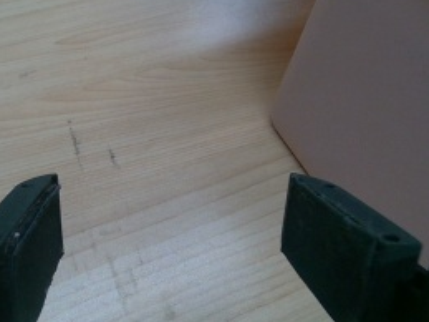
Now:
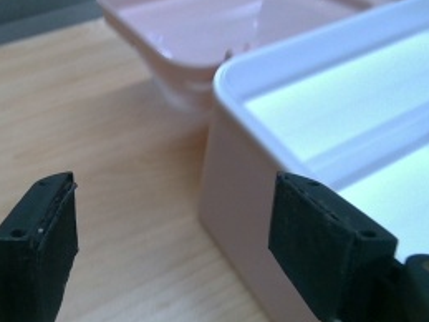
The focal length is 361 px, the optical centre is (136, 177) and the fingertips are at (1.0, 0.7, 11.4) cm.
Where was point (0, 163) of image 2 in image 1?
[40, 48]
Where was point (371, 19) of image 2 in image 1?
out of view
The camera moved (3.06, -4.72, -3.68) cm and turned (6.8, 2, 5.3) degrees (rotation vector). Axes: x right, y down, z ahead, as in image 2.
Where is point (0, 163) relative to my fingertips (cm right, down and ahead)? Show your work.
Match in image 1: (40, 48)
Lens distortion: small
With the camera's turn undone = (40, 48) rotated by (-6.8, -2, -5.3) degrees = (20, 103)
Shift in y = 103 - 163 = -60 px
Pixels from centre = 103 - 177 = -74 px
Depth = (focal length * move down - pixels from centre * move ahead) / shift = (361 * (-4.72) - (-74) * (-3.68)) / (-60) = (-1703.92 - 272.32) / (-60) = -1976.24 / (-60) = 32.9 cm
Right of the camera = (x - centre x) * depth / focal length = (0 - 136) * 32.9 / 361 = -12.4 cm
Down from the camera = (y - centre y) * depth / focal length = (163 - 177) * 32.9 / 361 = -1.3 cm
From the fingertips = (right, down, depth) - fingertips = (-12.4, -1.3, 32.9) - (1.0, 0.7, 11.4) = (-13.4, -2.0, 21.5) cm
Between the fingers? no
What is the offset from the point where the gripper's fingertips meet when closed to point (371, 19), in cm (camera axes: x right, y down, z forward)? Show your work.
Match in image 1: out of view, so can't triangulate
Depth by eye: about 23.1 cm
Right of the camera: about 15.3 cm
Down from the camera: about -10.3 cm
From the fingertips = (right, down, depth) - fingertips = (15.3, -10.3, 23.1) - (1.0, 0.7, 11.4) = (14.3, -11.0, 11.7) cm
Between the fingers? no
